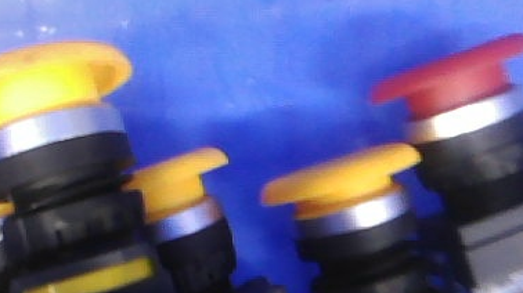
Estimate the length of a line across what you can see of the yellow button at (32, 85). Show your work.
Physical size ≈ 1.2 cm
Opposite edges: (23, 49), (40, 113)
Size in pixels = √((40 - 23)² + (113 - 49)²) = 66 px
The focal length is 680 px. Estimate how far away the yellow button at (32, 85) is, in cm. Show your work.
Distance from the camera = focal length × physical size / size in pixels = 680 × 1.2 / 66 = 12.4 cm
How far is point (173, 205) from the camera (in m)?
0.15
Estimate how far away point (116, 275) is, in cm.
11.8
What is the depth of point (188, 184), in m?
0.15
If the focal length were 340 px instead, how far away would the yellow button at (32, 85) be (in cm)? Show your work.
Distance from the camera = focal length × physical size / size in pixels = 340 × 1.2 / 66 = 6.2 cm
